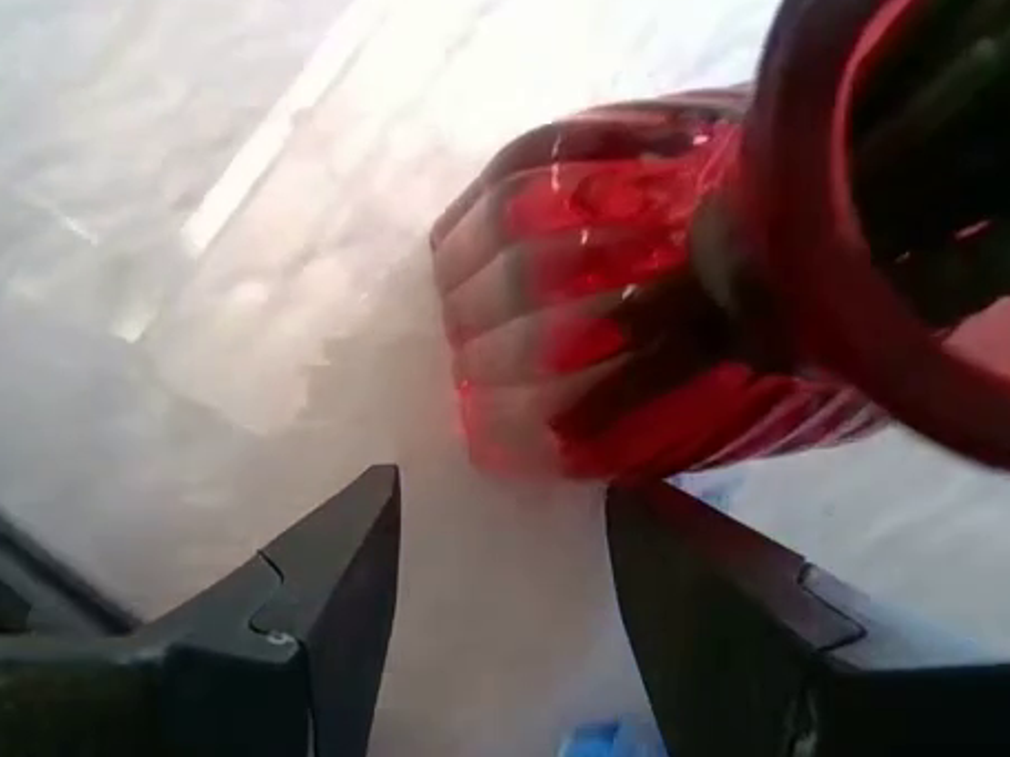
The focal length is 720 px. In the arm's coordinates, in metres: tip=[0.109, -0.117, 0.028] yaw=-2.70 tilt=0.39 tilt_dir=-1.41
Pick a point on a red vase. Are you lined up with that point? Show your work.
Red vase: at (632, 317)
Where the gripper would land: (441, 465)
Gap right in the picture ≈ 0.015 m
Gap up in the picture ≈ 0.024 m
Picture right, in the arm's axes = (cos(yaw), sin(yaw)) = (cos(-2.70), sin(-2.70)) = (-0.904, -0.427)
Picture up, in the arm's axes = (-sin(yaw), cos(yaw)) = (0.427, -0.904)
Move = gap right · picture right + gap up · picture up = 0.015 · (-0.904, -0.427) + 0.024 · (0.427, -0.904) = (-0.003, -0.028) m
New position = tip + move = (0.109, -0.117) + (-0.003, -0.028) = (0.106, -0.145) m
Distance to move = √((-0.003)² + (-0.028)²) = 0.028 m
Lined up (within 0.02 m)? 0.028 ≥ 0.02, so no
